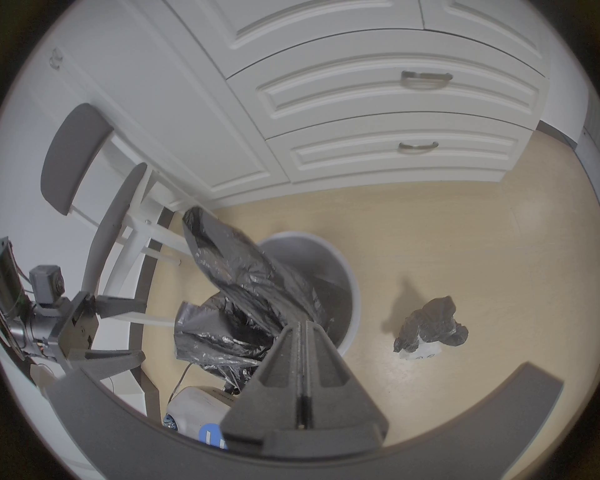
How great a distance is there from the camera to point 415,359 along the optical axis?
289 millimetres

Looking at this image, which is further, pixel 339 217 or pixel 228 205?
pixel 228 205

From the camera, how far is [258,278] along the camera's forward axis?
15.0 centimetres

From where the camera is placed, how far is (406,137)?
32.1cm

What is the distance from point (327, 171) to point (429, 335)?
49.4 cm

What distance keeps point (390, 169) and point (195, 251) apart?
0.536 meters

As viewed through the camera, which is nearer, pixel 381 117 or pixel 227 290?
pixel 227 290

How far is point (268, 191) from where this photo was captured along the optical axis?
2.032 feet

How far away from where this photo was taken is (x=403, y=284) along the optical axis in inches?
14.68

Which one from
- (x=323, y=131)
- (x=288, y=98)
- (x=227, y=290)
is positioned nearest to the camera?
(x=227, y=290)

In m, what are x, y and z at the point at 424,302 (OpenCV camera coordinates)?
(0.319, 0.159, 0.336)

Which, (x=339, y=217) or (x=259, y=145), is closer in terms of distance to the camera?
(x=259, y=145)

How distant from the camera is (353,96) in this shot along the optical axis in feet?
0.848

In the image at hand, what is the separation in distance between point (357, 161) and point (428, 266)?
354 millimetres

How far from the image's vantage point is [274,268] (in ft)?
0.538

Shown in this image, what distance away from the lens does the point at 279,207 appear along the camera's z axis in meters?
0.633

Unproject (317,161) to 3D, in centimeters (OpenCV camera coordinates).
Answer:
(5.2, -23.6, 45.3)

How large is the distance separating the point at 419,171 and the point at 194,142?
2.310 feet

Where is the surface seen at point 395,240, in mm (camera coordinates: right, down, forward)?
(275, -1, 426)

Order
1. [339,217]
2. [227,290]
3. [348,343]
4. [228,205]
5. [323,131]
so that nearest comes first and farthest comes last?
[227,290], [348,343], [323,131], [339,217], [228,205]

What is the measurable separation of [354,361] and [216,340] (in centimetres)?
37.0

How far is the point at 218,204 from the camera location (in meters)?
0.747

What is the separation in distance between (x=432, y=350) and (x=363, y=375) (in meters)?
0.178
